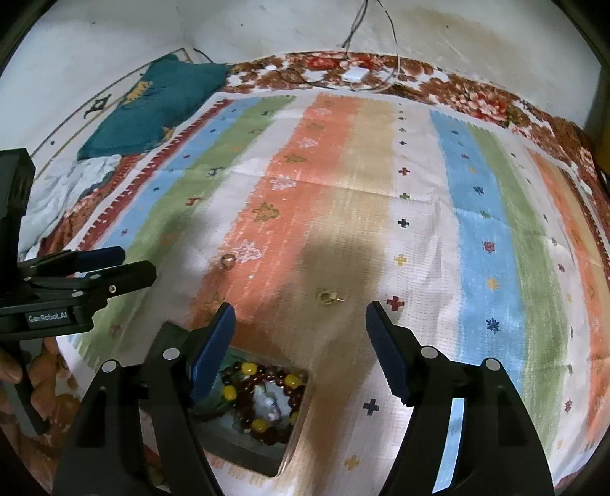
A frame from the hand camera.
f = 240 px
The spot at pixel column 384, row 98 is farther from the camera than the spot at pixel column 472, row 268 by 29.7 centimeters.
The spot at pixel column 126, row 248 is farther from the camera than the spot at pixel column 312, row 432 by 15.3 centimeters.
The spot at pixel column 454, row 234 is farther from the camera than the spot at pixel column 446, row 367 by 21.0 centimeters.
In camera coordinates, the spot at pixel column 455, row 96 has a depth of 53.5 centimeters.
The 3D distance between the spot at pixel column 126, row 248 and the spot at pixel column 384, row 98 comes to 72.7 centimeters.
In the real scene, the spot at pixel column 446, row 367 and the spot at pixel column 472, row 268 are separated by 24.9 centimeters, point to point.
